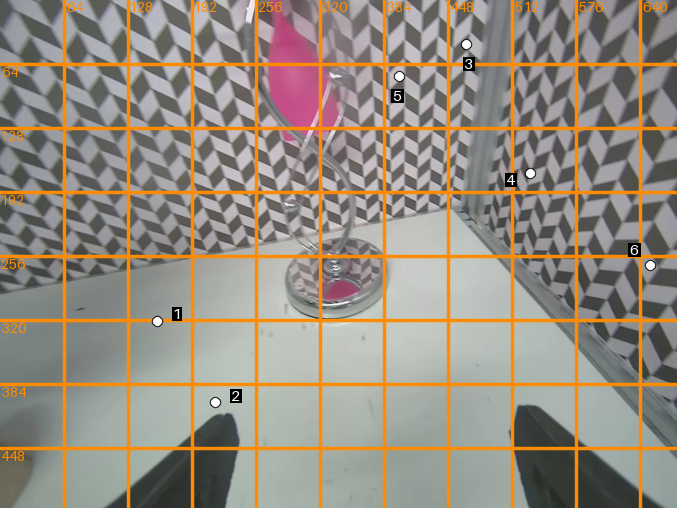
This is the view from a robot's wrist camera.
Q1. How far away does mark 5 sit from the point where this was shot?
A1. Around 17.1 inches

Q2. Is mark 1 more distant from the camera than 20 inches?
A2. No

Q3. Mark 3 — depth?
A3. Around 16.7 inches

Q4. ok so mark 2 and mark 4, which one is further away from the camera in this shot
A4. Mark 4

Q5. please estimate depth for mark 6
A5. Around 10.5 inches

